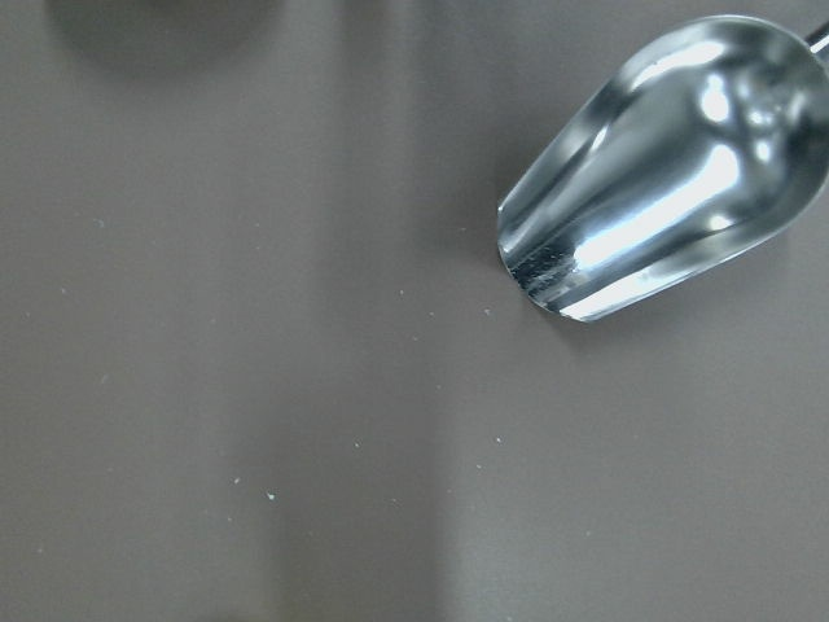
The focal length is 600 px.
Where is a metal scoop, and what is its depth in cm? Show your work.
Position in the image: (697, 152)
Edges: (626, 64), (724, 261)
Size in pixels = √((724 − 626)² + (261 − 64)²) = 220 px
Physical size ≈ 9.8 cm
Distance from the camera = focal length × physical size / size in pixels = 600 × 9.8 / 220 = 26.7 cm
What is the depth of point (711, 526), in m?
0.282
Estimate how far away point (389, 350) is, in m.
0.300
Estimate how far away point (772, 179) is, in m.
0.256
